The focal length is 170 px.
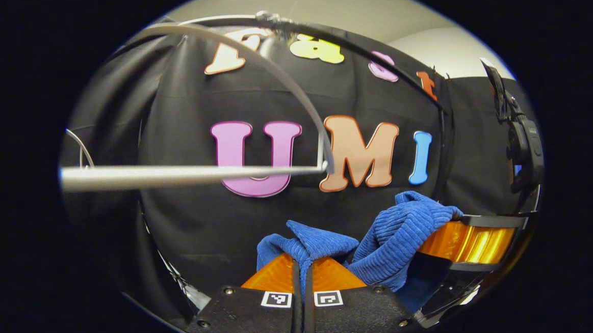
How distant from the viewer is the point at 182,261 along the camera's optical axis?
457 millimetres

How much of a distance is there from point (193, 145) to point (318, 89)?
0.487 m

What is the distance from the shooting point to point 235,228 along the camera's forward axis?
0.531m

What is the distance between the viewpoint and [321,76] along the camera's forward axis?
0.523 metres

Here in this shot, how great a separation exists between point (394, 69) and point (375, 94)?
0.280 m

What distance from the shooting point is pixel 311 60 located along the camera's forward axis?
0.515 m

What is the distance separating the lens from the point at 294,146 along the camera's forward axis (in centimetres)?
55.3

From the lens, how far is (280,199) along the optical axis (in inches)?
22.29

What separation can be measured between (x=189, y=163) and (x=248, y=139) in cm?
22.7

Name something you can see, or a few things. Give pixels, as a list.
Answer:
- blue garment (383, 238)

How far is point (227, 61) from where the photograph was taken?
0.462 metres

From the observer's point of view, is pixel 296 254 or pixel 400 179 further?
pixel 400 179

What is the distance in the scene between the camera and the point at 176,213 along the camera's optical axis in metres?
0.458

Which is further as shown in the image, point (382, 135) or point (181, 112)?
point (382, 135)

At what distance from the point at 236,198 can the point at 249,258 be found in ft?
0.997

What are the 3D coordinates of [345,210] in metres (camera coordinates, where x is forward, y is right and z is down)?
(0.607, 0.197, 0.199)

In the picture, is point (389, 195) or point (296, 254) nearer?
point (296, 254)

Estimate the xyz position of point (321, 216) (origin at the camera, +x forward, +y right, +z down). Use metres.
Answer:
(0.597, 0.096, 0.220)
